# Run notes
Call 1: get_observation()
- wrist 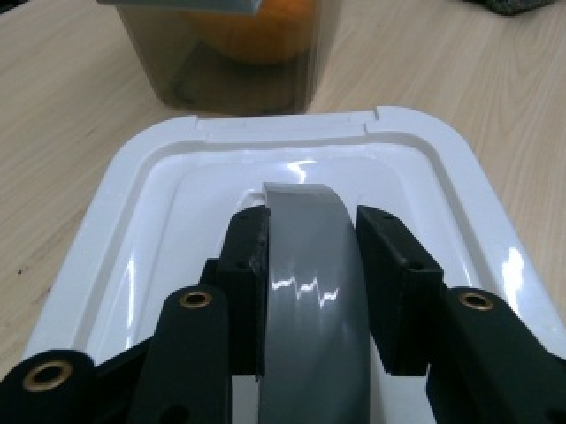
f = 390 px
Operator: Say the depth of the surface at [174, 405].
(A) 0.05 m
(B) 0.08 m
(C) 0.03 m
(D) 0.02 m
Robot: (A) 0.05 m
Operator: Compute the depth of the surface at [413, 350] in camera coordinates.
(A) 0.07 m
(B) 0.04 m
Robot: (A) 0.07 m
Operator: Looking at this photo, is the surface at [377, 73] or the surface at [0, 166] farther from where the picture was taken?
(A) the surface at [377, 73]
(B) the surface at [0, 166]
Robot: (A) the surface at [377, 73]
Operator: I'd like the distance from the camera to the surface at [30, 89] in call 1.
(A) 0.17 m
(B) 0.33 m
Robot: (B) 0.33 m
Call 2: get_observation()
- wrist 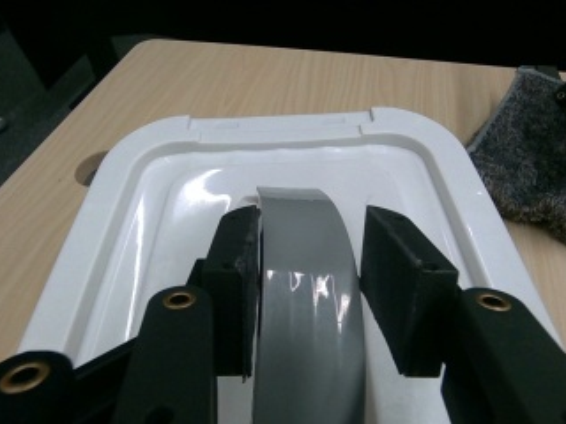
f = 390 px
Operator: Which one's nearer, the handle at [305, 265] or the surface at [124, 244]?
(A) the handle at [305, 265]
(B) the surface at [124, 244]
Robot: (A) the handle at [305, 265]
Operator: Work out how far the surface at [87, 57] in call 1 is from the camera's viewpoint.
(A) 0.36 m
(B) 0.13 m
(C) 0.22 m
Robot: (A) 0.36 m
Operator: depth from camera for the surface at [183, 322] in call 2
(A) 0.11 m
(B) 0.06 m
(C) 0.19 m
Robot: (B) 0.06 m
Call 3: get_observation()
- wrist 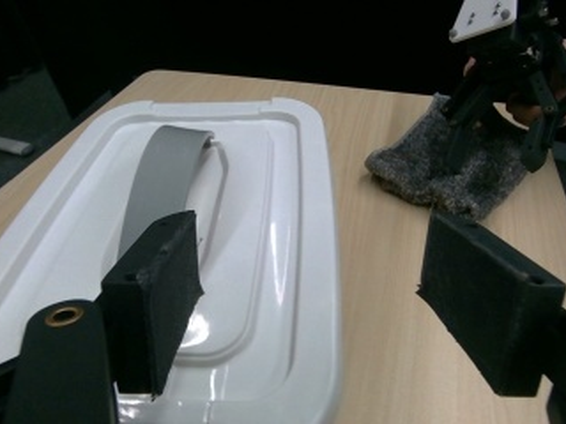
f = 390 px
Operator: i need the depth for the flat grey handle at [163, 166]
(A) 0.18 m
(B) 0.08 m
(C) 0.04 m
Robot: (A) 0.18 m
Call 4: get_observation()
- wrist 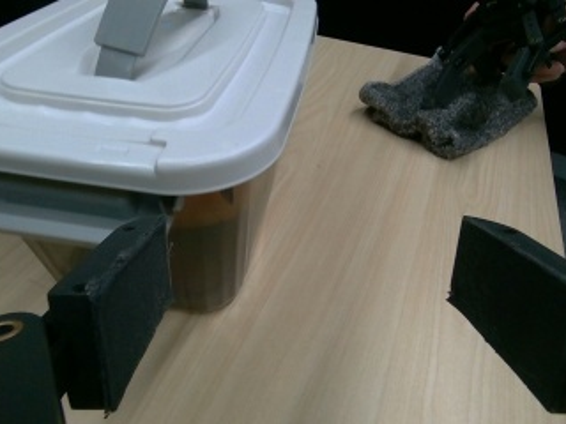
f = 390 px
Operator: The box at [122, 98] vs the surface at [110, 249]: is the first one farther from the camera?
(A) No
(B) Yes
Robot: (B) Yes
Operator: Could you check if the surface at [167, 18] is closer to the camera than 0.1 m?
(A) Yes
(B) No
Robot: (B) No
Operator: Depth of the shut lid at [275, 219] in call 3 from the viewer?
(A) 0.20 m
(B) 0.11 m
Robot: (A) 0.20 m
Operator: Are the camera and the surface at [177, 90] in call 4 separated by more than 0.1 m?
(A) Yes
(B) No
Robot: (A) Yes
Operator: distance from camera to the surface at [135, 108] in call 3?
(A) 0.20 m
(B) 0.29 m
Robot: (B) 0.29 m
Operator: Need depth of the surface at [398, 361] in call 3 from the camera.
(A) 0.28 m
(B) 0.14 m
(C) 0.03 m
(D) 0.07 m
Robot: (A) 0.28 m
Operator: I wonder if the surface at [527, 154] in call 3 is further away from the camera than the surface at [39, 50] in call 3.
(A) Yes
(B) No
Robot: (B) No
